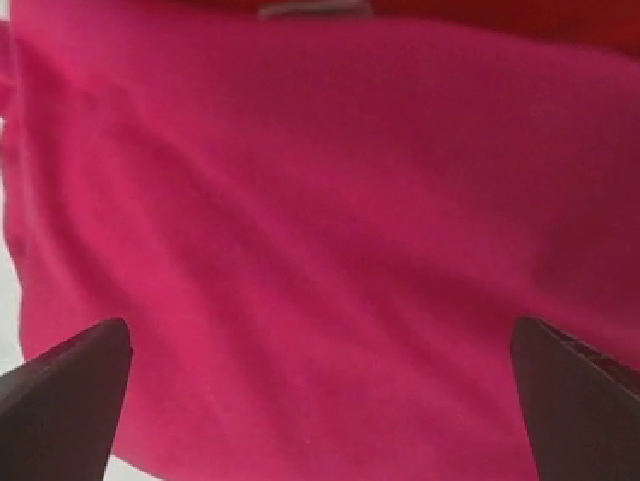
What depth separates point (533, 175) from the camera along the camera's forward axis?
15.4 centimetres

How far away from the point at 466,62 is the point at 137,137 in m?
0.085

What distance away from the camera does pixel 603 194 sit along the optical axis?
0.153 meters

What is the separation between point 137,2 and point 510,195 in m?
0.102

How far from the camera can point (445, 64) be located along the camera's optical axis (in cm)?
14.8

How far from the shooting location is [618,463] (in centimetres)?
9.8

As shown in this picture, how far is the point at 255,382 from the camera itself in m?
0.204

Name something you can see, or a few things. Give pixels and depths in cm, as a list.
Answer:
- pink shirt [414, 278]: 17.5 cm

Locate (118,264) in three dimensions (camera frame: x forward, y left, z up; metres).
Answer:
(0.193, 0.058, -0.007)

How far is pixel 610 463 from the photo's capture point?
0.101m

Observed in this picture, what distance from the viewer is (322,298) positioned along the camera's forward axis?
0.184 metres

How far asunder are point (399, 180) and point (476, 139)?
0.020 meters

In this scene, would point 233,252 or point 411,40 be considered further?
point 233,252

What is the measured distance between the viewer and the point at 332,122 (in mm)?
157

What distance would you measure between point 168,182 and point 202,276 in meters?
0.029

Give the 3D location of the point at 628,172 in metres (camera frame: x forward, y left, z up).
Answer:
(0.150, -0.069, 0.015)

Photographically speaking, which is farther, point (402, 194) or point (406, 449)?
point (406, 449)

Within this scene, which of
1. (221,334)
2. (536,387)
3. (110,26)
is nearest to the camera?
(536,387)
